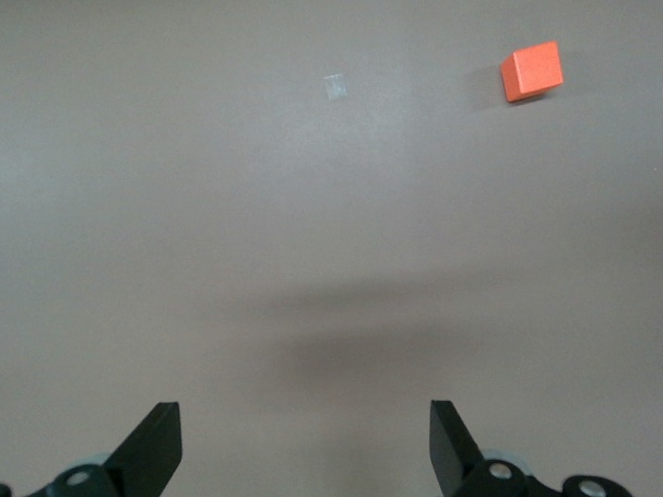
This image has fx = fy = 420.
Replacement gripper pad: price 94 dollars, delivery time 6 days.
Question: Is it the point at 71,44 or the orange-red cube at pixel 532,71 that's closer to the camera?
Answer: The orange-red cube at pixel 532,71

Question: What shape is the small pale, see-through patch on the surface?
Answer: Roughly square

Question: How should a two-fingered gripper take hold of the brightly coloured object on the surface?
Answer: Line the fingers up with two opposite flat sides and squeeze gently.

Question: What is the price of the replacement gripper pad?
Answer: The replacement gripper pad costs 94 dollars.

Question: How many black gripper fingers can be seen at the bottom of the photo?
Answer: Two

